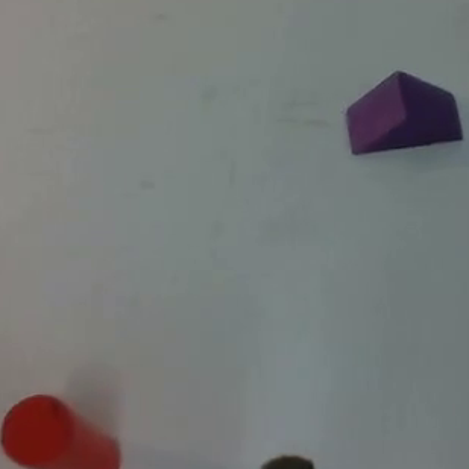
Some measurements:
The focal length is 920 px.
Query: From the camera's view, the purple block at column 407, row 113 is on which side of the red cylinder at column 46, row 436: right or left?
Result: right
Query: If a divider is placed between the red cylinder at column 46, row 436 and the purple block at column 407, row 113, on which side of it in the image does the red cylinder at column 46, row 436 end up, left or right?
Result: left
